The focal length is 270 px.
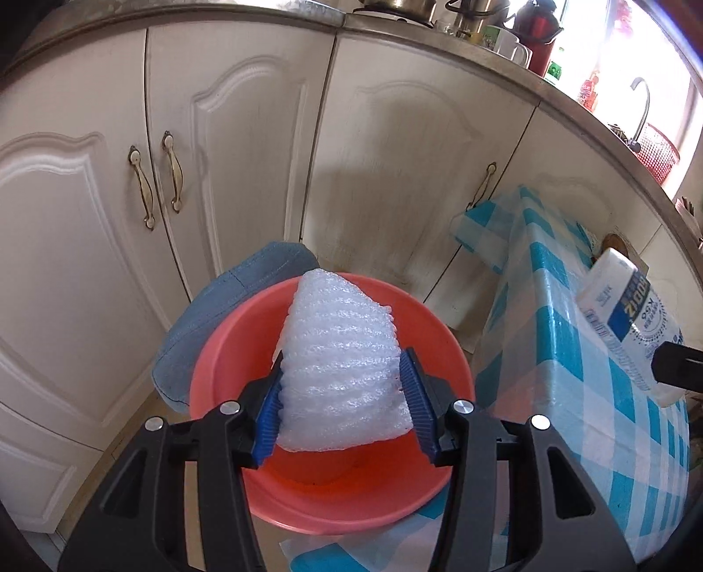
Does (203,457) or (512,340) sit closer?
(203,457)

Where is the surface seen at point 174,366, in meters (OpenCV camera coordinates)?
(-0.163, 0.074, 0.208)

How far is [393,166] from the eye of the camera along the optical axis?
54.9 centimetres

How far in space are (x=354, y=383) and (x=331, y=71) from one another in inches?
24.36

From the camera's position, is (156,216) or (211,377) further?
(156,216)

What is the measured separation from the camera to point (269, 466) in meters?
0.29

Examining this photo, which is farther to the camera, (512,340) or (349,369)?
(512,340)

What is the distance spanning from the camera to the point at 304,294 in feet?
0.39

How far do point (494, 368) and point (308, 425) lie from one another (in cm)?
20.6

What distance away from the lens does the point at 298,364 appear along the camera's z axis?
0.306ft

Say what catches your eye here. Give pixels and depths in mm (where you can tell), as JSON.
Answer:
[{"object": "tap", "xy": [635, 145]}, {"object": "white foam net", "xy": [340, 365]}, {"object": "blue cushion", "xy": [211, 303], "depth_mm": 236}, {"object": "blue-and-white checked cloth", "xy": [571, 352], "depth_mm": 145}, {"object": "red thermos", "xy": [538, 39]}, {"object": "pink basin", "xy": [229, 352], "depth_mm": 184}]

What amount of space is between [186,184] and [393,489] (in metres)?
0.46

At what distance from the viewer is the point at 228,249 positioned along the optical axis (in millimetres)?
527

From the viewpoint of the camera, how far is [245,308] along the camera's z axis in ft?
0.65

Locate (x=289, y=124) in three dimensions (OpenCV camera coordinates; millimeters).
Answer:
(-118, -333, 469)

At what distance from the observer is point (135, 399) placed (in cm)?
41.7

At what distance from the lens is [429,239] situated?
62.3 centimetres

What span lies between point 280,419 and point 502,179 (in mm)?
557
